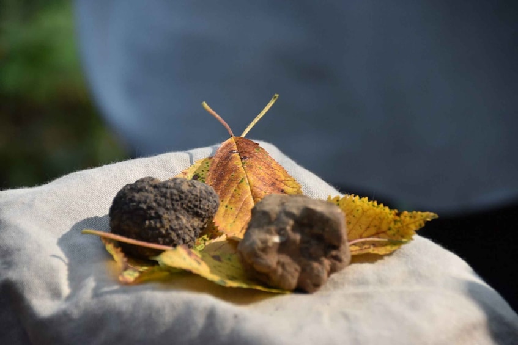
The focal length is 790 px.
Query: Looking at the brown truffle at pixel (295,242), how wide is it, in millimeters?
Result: Close to 37 mm.
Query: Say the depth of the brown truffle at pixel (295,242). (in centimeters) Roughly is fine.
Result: Depth: 27 cm.
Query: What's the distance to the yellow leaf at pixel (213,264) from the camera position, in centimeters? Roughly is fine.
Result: The yellow leaf at pixel (213,264) sits about 27 cm away.
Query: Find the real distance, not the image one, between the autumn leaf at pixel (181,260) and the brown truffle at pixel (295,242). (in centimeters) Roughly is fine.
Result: Close to 4 cm.
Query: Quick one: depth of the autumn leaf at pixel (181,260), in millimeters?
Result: It's roughly 261 mm from the lens.
